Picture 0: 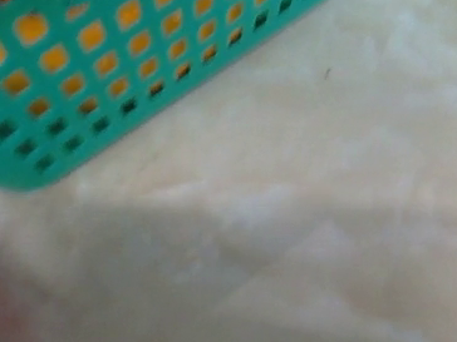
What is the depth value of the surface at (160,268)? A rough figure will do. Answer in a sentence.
The distance between the camera and the surface at (160,268) comes out to 153mm.
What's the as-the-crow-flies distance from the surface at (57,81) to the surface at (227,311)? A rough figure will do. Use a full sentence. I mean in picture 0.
Measured in 3D, the distance from the surface at (57,81) to the surface at (227,311) is 79mm.
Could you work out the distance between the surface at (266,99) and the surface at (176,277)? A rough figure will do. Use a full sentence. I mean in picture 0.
The straight-line distance between the surface at (266,99) and the surface at (176,277) is 70mm.
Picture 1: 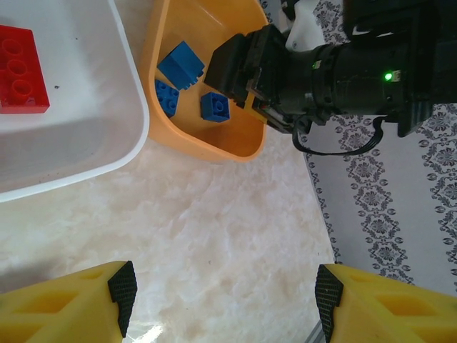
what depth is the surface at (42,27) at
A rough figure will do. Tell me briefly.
The surface at (42,27) lies at roughly 252mm from the camera.
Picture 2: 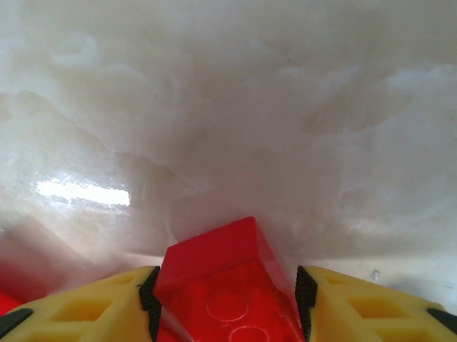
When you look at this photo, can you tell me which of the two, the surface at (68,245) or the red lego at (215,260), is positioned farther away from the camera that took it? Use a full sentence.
Looking at the surface at (68,245) and the red lego at (215,260), the one further back is the surface at (68,245).
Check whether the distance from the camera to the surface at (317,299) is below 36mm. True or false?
false
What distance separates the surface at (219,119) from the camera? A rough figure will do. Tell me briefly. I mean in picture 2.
The depth of the surface at (219,119) is 81mm.
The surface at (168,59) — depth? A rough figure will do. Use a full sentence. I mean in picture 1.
The image puts the surface at (168,59) at a depth of 314mm.
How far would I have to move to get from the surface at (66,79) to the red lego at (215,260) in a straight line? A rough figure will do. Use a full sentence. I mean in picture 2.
The Euclidean distance from the surface at (66,79) to the red lego at (215,260) measures 65mm.
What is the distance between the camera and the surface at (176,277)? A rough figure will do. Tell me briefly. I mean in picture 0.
The camera is separated from the surface at (176,277) by 151mm.
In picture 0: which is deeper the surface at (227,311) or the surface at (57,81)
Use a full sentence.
Of the surface at (227,311) and the surface at (57,81), the camera is farther from the surface at (227,311).
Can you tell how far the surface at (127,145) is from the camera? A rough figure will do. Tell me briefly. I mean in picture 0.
Measured from the camera, the surface at (127,145) is 177mm away.
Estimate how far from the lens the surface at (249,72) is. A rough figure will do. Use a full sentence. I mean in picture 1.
The distance between the lens and the surface at (249,72) is 250mm.
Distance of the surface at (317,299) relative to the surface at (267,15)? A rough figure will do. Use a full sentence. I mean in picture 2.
The distance separating the surface at (267,15) and the surface at (317,299) is roughly 75mm.
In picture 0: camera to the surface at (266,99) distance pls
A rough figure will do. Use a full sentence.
Judging by eye, the surface at (266,99) is 176mm from the camera.
